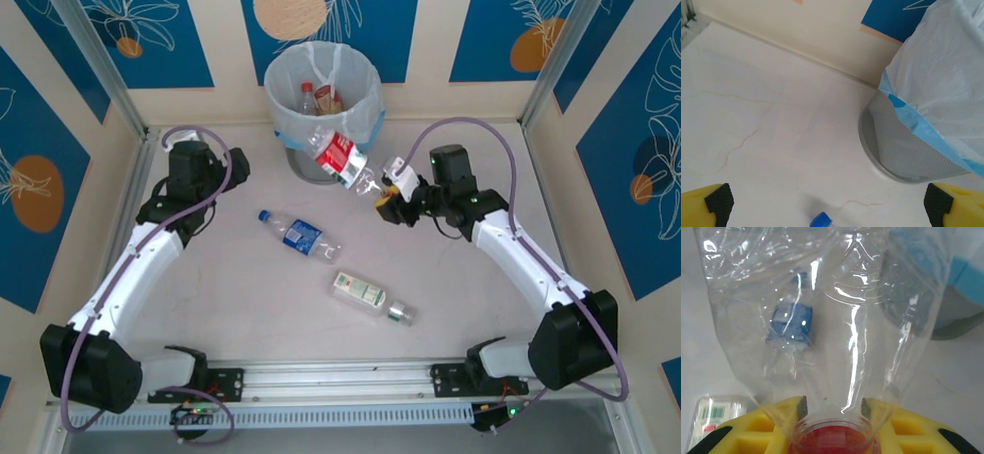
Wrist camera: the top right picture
Q1. how far is the blue cap near <821, 223> away from the gripper tips
A1. 0.218 m.

